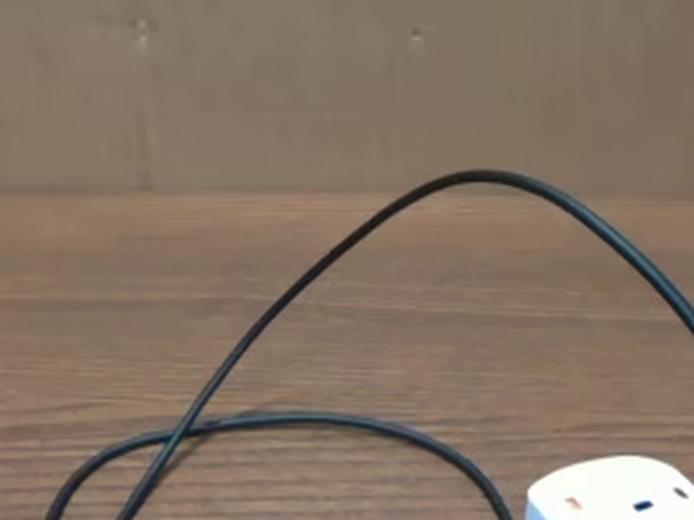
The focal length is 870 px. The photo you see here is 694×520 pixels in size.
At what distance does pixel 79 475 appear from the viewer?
14.70 inches

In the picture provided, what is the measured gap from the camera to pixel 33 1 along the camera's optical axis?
592 millimetres

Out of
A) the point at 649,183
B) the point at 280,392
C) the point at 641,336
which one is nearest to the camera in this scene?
the point at 280,392

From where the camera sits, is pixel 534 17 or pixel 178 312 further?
pixel 534 17

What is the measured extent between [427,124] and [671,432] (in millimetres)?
288

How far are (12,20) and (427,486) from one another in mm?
441

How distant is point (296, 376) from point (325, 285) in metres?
0.091

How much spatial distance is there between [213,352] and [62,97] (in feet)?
0.889

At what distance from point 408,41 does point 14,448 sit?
36.0 cm

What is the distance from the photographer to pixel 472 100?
0.601 metres

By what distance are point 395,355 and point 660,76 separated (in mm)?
286

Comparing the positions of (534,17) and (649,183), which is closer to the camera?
(534,17)

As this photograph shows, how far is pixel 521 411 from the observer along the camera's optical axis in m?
0.413

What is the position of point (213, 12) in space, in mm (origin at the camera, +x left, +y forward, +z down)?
(92, 587, -170)

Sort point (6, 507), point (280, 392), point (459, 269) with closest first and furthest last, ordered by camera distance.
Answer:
point (6, 507) → point (280, 392) → point (459, 269)

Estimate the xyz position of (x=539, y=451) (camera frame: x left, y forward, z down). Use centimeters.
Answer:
(-8.4, 38.8, 8.4)

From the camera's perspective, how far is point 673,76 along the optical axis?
0.585 m

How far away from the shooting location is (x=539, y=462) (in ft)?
1.251

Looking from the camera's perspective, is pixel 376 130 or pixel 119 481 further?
pixel 376 130

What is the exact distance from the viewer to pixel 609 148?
0.611 metres

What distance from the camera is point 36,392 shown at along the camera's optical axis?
16.85 inches

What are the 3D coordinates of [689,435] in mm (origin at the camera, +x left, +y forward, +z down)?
(-154, 397, 78)

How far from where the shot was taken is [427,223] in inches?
23.16
